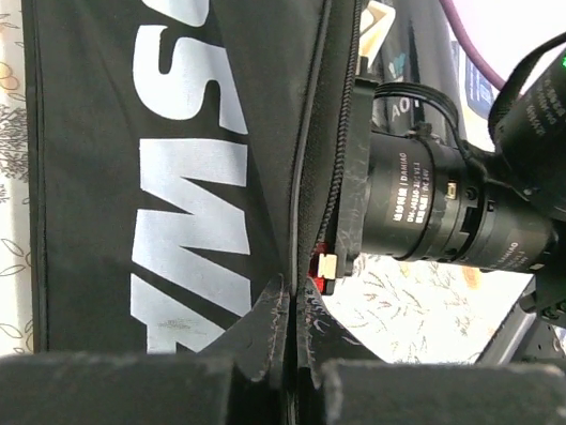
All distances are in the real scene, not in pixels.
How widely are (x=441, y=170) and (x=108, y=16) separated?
7.70 inches

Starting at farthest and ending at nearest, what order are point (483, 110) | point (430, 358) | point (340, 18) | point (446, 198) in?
point (483, 110), point (430, 358), point (446, 198), point (340, 18)

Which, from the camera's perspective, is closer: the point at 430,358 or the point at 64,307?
the point at 64,307

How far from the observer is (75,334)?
0.188 meters

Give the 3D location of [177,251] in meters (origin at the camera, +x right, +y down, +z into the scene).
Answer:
(-0.056, 0.021, 0.222)

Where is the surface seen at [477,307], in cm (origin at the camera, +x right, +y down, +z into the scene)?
(19.3, 9.4, 40.1)

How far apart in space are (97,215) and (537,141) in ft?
0.641

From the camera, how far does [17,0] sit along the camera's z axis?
227 millimetres

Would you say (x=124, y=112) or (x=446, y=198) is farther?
(x=124, y=112)

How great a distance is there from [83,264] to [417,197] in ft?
0.512

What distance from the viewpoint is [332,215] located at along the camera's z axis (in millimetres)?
162

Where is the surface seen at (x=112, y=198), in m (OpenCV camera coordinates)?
(-0.086, -0.007, 0.214)

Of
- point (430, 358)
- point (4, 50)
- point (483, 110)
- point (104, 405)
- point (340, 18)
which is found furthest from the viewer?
point (483, 110)

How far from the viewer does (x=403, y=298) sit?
33.9 cm

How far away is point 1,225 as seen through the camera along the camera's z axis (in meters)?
0.190

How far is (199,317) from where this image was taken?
221 mm

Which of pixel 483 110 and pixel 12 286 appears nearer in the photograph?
pixel 12 286

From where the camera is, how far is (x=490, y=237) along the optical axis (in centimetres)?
18.2

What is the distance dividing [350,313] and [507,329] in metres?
0.231

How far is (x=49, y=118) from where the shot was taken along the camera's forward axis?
0.207 metres

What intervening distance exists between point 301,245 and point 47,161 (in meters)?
0.144

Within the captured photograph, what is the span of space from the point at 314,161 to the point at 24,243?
14.6 cm

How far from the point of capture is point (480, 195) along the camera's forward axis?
0.592 feet
